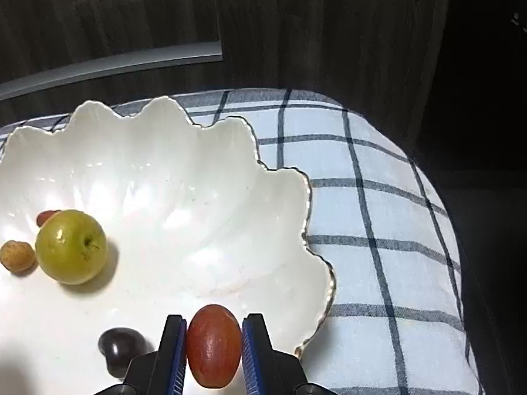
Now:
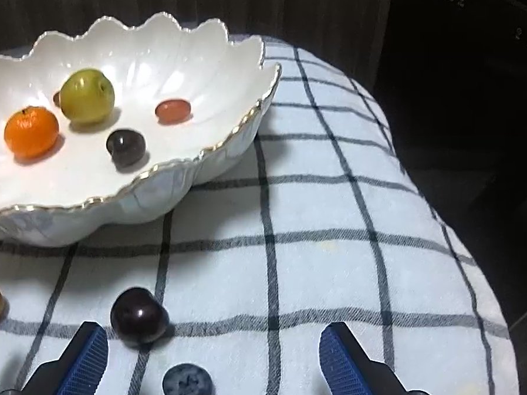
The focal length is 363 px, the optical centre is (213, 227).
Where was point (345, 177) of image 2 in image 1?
[395, 389]
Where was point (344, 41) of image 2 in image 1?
[393, 55]
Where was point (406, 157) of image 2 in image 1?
[458, 198]
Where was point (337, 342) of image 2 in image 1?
on the gripper
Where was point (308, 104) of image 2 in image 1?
[363, 235]
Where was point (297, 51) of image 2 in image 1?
[347, 115]
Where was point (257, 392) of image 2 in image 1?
out of view
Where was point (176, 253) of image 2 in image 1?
out of view
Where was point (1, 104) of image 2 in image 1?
out of view
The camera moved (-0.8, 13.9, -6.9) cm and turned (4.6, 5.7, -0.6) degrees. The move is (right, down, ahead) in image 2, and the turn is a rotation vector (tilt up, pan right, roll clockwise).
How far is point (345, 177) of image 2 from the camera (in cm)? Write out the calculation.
Same point in image 1: (395, 389)
Lens distortion: too large to triangulate
Depth ≈ 23.8 cm
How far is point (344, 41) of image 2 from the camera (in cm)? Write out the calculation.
Same point in image 1: (393, 55)
Lens distortion: too large to triangulate
Depth ≈ 69.0 cm
